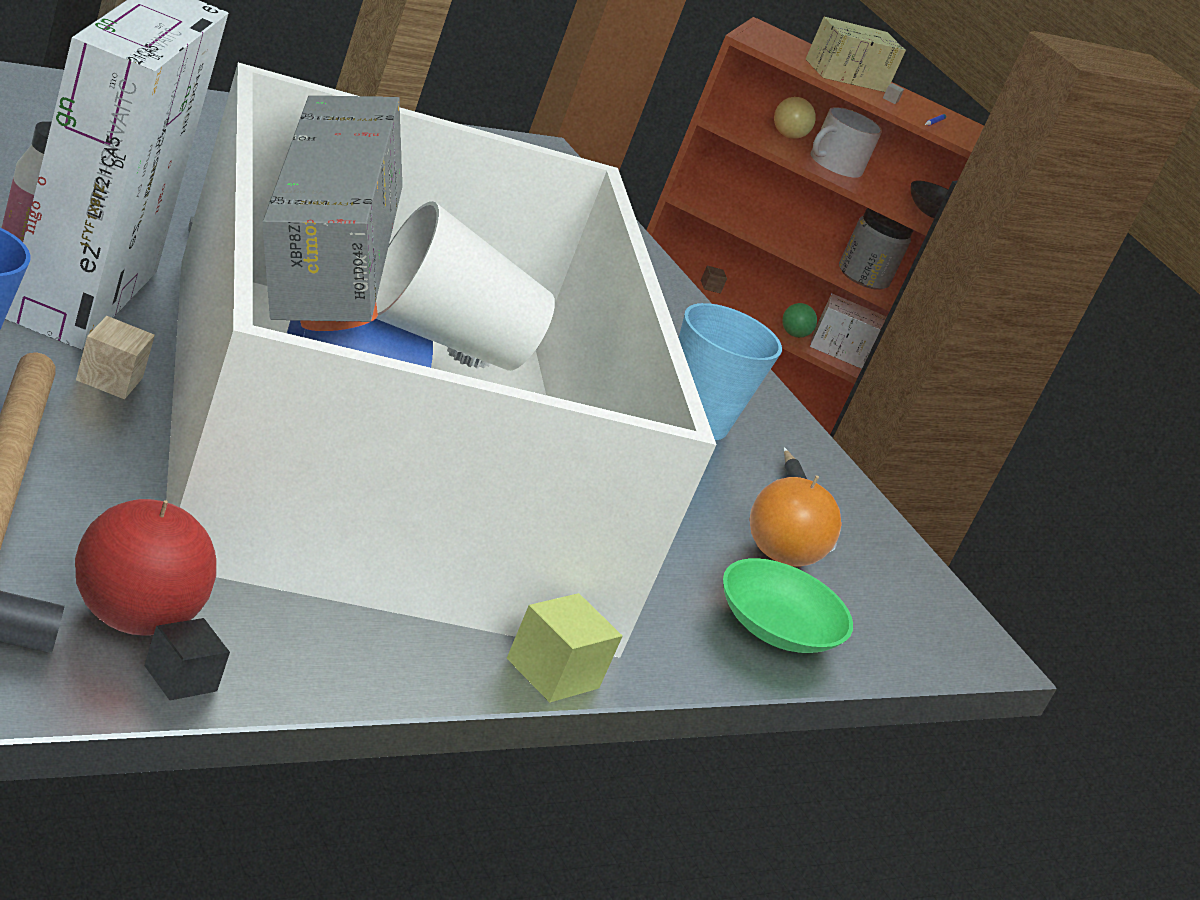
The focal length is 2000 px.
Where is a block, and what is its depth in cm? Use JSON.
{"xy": [115, 357], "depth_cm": 134.2}
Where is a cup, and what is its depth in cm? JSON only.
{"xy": [724, 368], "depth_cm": 156.0}
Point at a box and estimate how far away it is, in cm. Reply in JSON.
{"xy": [334, 210], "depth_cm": 127.6}
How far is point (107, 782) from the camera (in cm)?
229.0
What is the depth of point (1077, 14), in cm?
561.9
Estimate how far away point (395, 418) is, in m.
1.182
